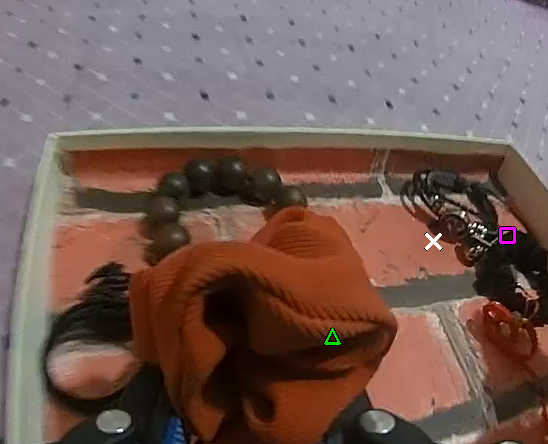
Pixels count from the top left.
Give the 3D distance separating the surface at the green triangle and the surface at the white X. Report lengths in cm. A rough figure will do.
21

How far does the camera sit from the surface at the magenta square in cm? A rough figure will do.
26

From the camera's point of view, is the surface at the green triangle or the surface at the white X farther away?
surface at the white X

